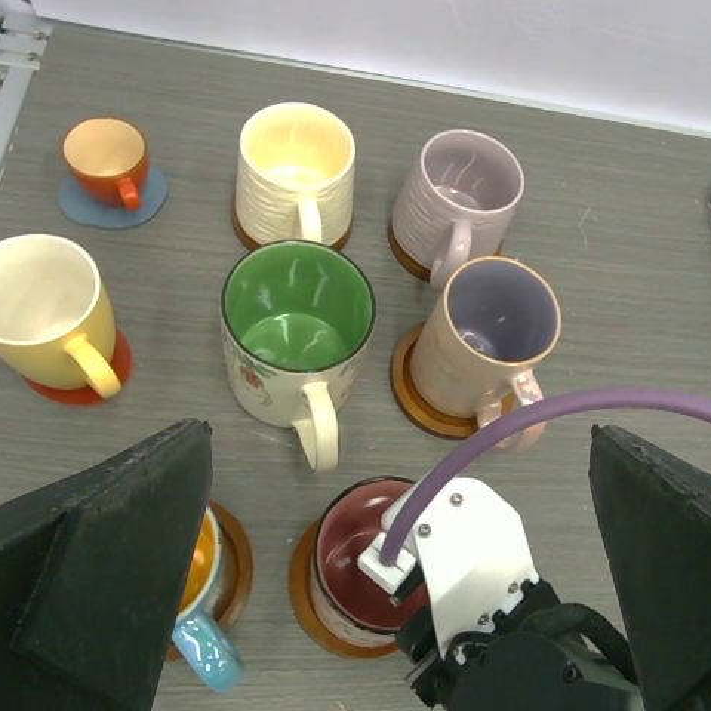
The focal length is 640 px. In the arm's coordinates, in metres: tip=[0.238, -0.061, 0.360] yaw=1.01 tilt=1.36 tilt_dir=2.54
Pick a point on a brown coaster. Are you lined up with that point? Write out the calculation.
Brown coaster: pixel (298, 569)
Spot straight below the gripper: (298, 603)
Offset right in the image ≈ -0.003 m
Offset up in the image ≈ 0.023 m
Image right, in the arm's axes = (cos(yaw), sin(yaw)) = (cos(1.01), sin(1.01)) = (0.532, 0.847)
Image up, in the arm's axes = (-sin(yaw), cos(yaw)) = (-0.847, 0.532)
Move = offset right × image right + offset up × image up = -0.003 × (0.532, 0.847) + 0.023 × (-0.847, 0.532) = (-0.021, 0.010) m
Goal = tip + move = (0.238, -0.061) + (-0.021, 0.010) = (0.217, -0.051) m
Length of the move = √((-0.021)² + 0.010²) = 0.023 m
Lined up (within 0.02 m)? 0.023 ≥ 0.02, so no
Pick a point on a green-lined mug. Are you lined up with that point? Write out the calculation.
Green-lined mug: pixel (298, 296)
Spot straight below the gripper: (298, 603)
Offset right in the image ≈ -0.022 m
Offset up in the image ≈ 0.223 m
Image right, in the arm's axes = (cos(yaw), sin(yaw)) = (cos(1.01), sin(1.01)) = (0.532, 0.847)
Image up, in the arm's axes = (-sin(yaw), cos(yaw)) = (-0.847, 0.532)
Move = offset right × image right + offset up × image up = -0.022 × (0.532, 0.847) + 0.223 × (-0.847, 0.532) = (-0.201, 0.100) m
Goal = tip + move = (0.238, -0.061) + (-0.201, 0.100) = (0.037, 0.039) m
Length of the move = √((-0.201)² + 0.100²) = 0.225 m
Lined up (within 0.02 m)? 0.225 ≥ 0.02, so no
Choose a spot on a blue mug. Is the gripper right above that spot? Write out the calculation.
Blue mug: pixel (208, 651)
Spot straight below the gripper: (298, 603)
Offset right in the image ≈ -0.051 m
Offset up in the image ≈ -0.036 m
Image right, in the arm's axes = (cos(yaw), sin(yaw)) = (cos(1.01), sin(1.01)) = (0.532, 0.847)
Image up, in the arm's axes = (-sin(yaw), cos(yaw)) = (-0.847, 0.532)
Move = offset right × image right + offset up × image up = -0.051 × (0.532, 0.847) + (-0.036) × (-0.847, 0.532) = (0.003, -0.062) m
Goal = tip + move = (0.238, -0.061) + (0.003, -0.062) = (0.241, -0.123) m
Length of the move = √(0.003² + (-0.062)²) = 0.062 m
Lined up (within 0.02 m)? 0.062 ≥ 0.02, so no
